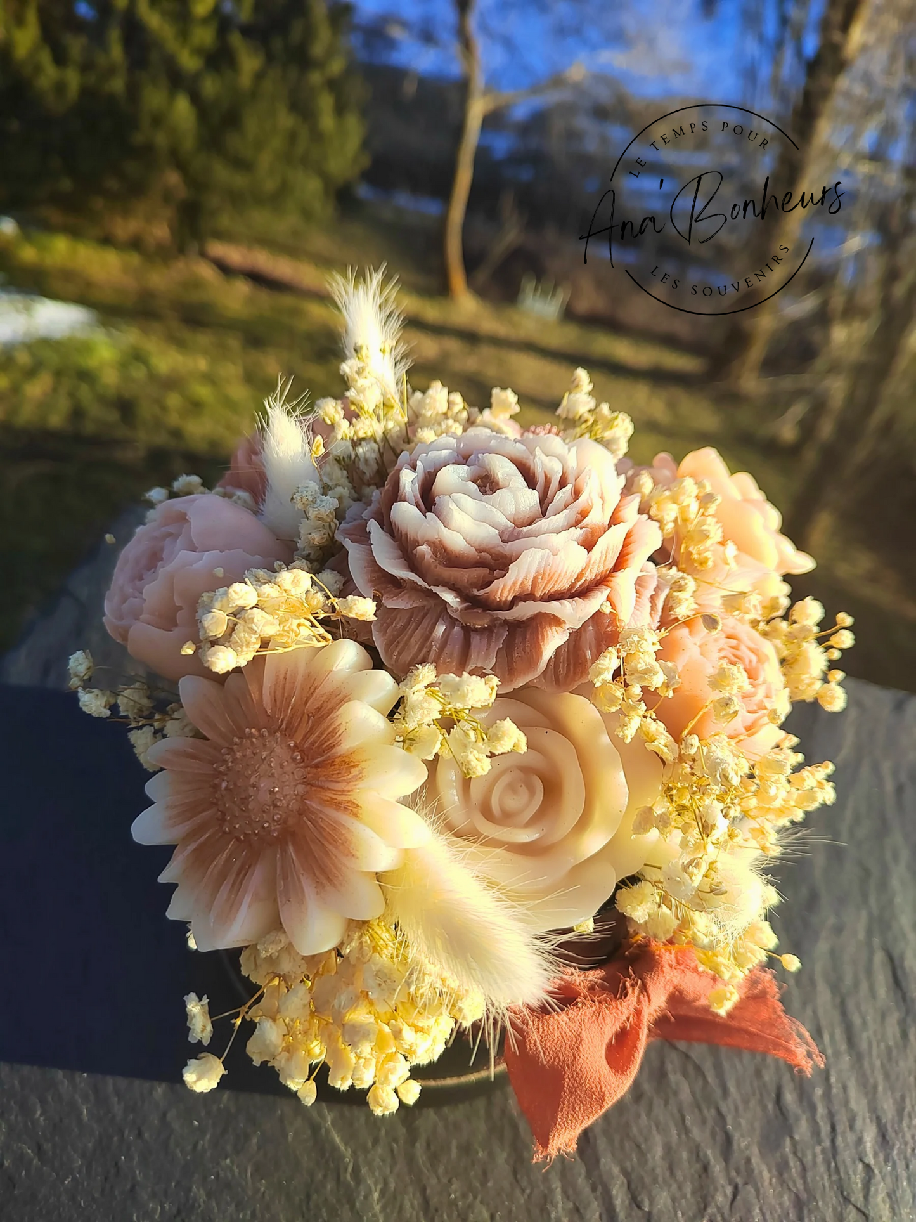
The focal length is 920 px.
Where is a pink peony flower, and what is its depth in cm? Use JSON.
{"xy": [501, 556], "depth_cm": 17.5}
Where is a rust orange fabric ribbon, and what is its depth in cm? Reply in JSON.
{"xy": [623, 1028], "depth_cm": 21.0}
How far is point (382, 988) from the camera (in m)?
0.17
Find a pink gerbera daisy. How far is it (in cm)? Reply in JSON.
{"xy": [283, 799], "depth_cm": 17.9}
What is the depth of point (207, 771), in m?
0.18
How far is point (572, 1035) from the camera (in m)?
0.20
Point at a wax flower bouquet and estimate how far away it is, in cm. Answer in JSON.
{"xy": [468, 738], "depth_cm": 17.1}
